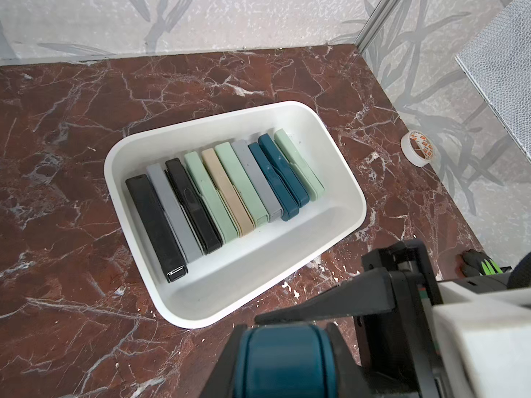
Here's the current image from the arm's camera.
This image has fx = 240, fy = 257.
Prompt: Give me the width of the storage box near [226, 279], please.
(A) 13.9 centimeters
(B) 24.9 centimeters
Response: (B)

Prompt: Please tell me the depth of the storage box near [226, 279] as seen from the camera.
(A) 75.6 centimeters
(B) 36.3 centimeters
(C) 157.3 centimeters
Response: (B)

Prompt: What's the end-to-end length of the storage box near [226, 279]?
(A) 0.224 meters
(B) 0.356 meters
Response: (B)

